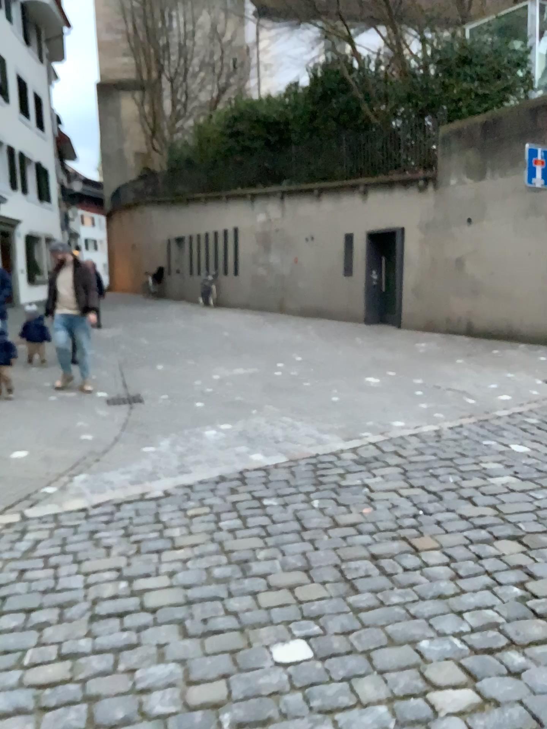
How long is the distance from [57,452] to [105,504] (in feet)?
3.75

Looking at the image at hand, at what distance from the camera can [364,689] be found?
74.8 inches

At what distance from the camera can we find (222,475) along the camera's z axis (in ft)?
13.1

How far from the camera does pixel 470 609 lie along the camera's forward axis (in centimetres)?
232

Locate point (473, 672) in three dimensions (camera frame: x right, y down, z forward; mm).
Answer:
(646, 1017, 1962)

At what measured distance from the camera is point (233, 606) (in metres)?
2.42

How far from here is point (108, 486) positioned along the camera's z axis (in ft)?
12.6

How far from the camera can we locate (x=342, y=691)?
1892 mm

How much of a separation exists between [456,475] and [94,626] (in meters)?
2.34

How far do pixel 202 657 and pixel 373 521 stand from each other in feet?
4.35

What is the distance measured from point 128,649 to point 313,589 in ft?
2.53

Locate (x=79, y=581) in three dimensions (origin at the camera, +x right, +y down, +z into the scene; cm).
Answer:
(-85, 99, 267)

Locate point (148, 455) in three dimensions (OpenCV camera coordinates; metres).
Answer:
(-0.90, 0.72, 4.41)

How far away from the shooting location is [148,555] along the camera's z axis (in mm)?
2893

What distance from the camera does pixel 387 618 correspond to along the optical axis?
2.29 metres

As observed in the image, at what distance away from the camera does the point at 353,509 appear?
3334 mm
